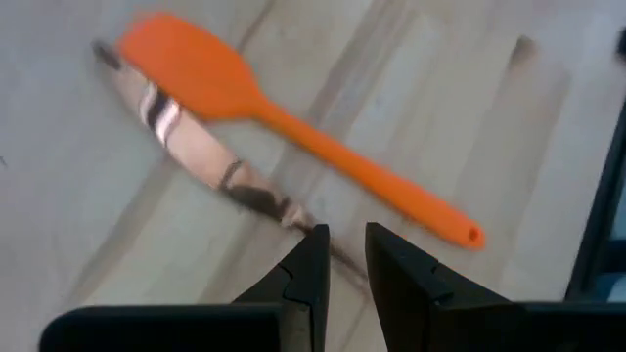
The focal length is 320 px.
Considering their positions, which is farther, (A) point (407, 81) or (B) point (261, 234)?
(A) point (407, 81)

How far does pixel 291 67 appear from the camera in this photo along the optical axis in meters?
0.17

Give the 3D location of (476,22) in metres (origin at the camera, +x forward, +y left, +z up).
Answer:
(0.199, -0.102, 0.099)

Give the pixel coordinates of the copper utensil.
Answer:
[201, 152]

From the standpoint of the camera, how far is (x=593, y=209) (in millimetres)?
197

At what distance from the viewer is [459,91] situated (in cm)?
18.8

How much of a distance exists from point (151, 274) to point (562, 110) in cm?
25.8

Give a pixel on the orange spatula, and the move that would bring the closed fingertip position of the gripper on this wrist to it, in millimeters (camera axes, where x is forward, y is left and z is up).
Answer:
[306, 134], offset (48, 15, 41)

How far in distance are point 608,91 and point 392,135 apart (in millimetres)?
170

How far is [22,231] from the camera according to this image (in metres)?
0.13

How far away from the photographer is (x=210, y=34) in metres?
0.16

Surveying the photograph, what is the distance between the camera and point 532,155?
19.3 cm

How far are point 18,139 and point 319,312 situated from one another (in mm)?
149

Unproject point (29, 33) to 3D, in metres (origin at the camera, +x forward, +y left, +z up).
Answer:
(0.140, 0.127, 0.065)

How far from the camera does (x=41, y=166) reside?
0.436 feet

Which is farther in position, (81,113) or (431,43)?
(431,43)

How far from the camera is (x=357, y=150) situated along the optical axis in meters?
0.17

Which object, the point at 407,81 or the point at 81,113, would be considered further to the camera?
the point at 407,81

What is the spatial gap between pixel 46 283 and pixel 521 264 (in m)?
0.23
